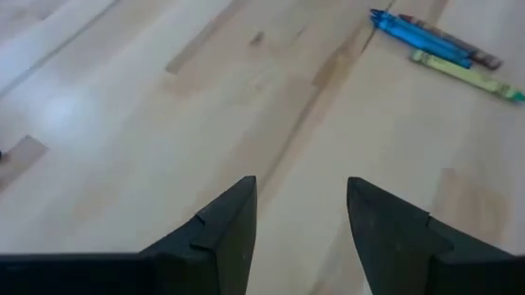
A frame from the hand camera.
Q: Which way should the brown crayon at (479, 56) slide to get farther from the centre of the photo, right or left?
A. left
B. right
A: B.
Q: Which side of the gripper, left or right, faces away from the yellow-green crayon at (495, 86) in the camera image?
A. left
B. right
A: A.
